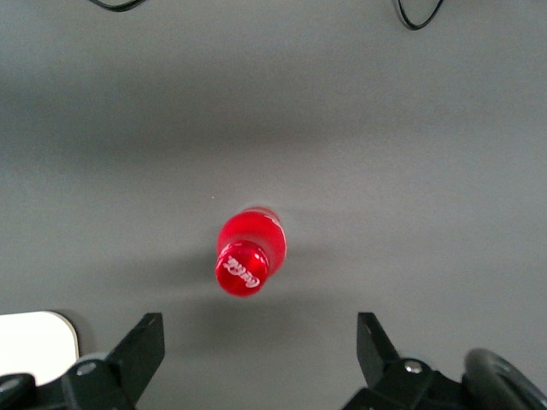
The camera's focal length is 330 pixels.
Can you confirm the jaws are lined up with the bottle to within 5 centimeters? Reply YES or NO.
YES

How far must I push the gripper forward so the fingertips line up with the bottle? Give it in cm.
2.2

